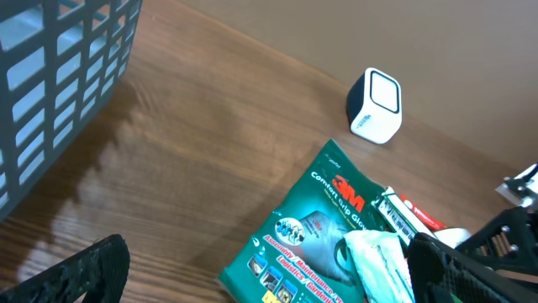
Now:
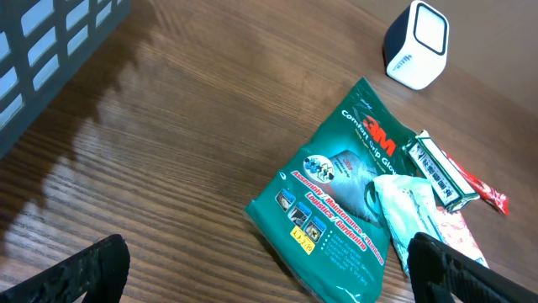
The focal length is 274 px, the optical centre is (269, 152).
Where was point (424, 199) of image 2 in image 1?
[392, 252]
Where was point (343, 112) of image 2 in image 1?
[312, 174]
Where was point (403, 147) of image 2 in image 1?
[372, 203]
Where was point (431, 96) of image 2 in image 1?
[394, 148]
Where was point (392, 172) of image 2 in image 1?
[362, 228]
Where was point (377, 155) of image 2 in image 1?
[347, 212]
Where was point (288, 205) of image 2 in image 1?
[260, 270]
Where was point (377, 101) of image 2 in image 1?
[346, 160]
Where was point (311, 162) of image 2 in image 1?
[282, 225]
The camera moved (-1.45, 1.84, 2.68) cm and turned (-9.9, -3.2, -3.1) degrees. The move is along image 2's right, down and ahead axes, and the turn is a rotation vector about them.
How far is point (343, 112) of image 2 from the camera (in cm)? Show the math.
Same point in image 1: (312, 174)
Lens distortion: small
Corrected for the turn = (312, 174) rotated by (9.9, 3.2, 3.1) degrees = (328, 129)
Disparity in y = 129 - 112 = 17 px
Pixels from centre = 129 - 152 = -23 px
Depth = (focal length * move down - pixels from centre * move ahead) / disparity = (274 * 1.84 - (-23) * 2.68) / 17 = (504.16 - (-61.64)) / 17 = 565.8 / 17 = 33.3 cm
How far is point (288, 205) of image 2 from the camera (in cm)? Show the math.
Same point in image 1: (260, 270)
Lens distortion: small
Corrected for the turn = (260, 270) rotated by (9.9, 3.2, 3.1) degrees = (271, 217)
Disparity in x = 271 - 288 = -17 px
Pixels from centre = 271 - 269 = 2 px
Depth = (focal length * move right - pixels from centre * move ahead) / disparity = (274 * (-1.45) - 2 * 2.68) / (-17) = (-397.3 - 5.36) / (-17) = -402.66 / (-17) = 23.7 cm
